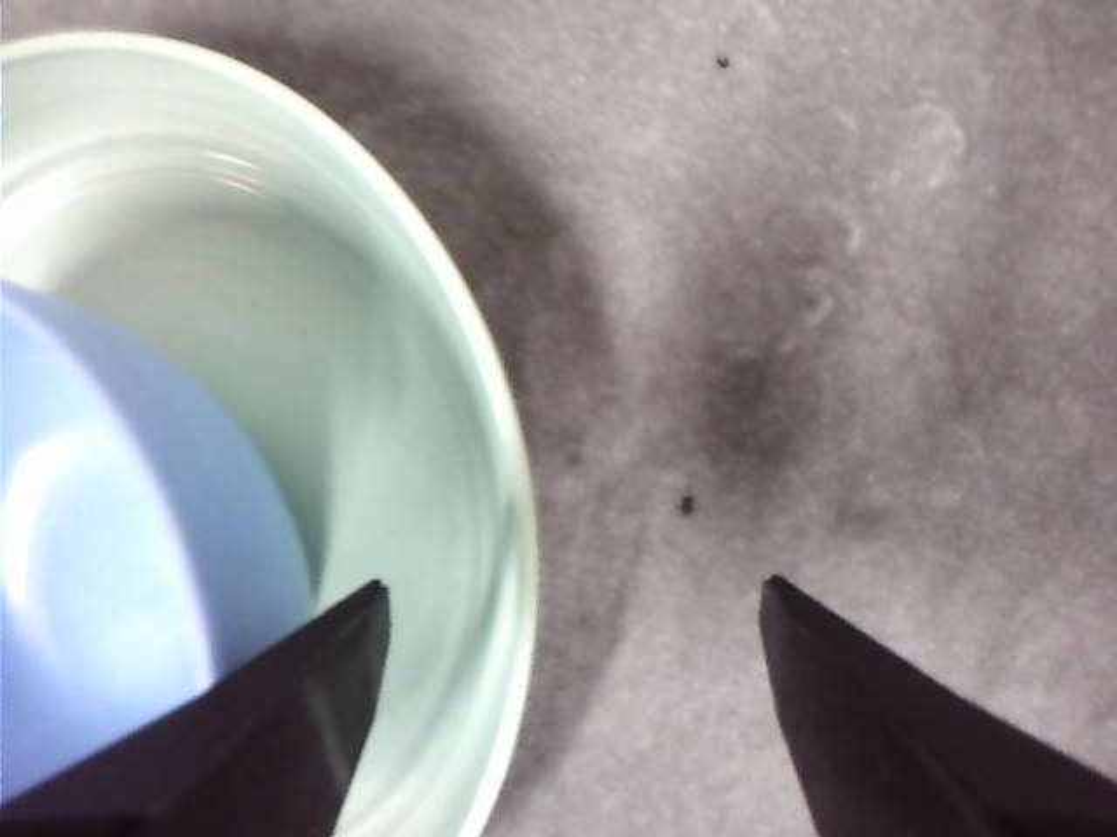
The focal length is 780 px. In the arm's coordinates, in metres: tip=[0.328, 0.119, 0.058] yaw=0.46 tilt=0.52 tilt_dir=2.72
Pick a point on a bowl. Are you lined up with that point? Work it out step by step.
Bowl: pixel (105, 558)
Going straight down, the gripper lands at: (632, 571)
Gap right in the picture ≈ -0.120 m
Gap up in the picture ≈ -0.003 m
Picture right, in the arm's axes = (cos(yaw), sin(yaw)) = (cos(0.46), sin(0.46)) = (0.896, 0.444)
Picture up, in the arm's axes = (-sin(yaw), cos(yaw)) = (-0.444, 0.896)
Move = gap right × picture right + gap up × picture up = -0.120 × (0.896, 0.444) + (-0.003) × (-0.444, 0.896) = (-0.106, -0.056) m
Goal = tip + move = (0.328, 0.119) + (-0.106, -0.056) = (0.222, 0.063) m
Length of the move = √((-0.106)² + (-0.056)²) = 0.120 m
Lined up (within 0.02 m)? 0.120 ≥ 0.02, so no
